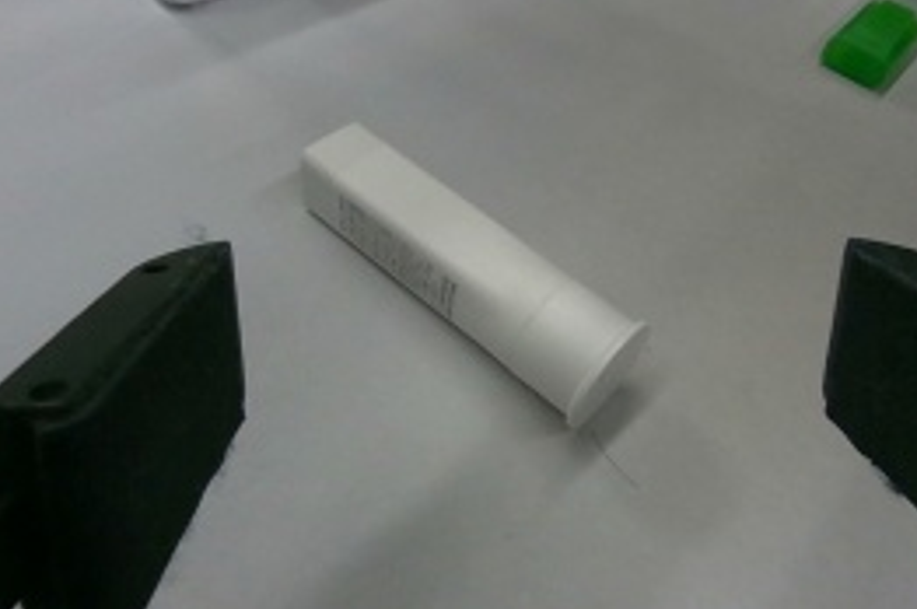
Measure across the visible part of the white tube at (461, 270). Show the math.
True span ≈ 2.4 cm
Endpoints: (431, 307), (500, 224)
Span in the image = √((500 − 431)² + (307 − 224)²) = 108 px
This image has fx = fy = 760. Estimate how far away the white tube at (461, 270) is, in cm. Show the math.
Depth = focal length × true span / span in the image = 760 × 2.4 / 108 = 16.9 cm
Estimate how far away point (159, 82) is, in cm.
22.0
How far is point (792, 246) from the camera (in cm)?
21.0
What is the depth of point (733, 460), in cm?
16.2
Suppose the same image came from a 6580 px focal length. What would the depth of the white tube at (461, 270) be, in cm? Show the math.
Depth = focal length × true span / span in the image = 6580 × 2.4 / 108 = 146.2 cm
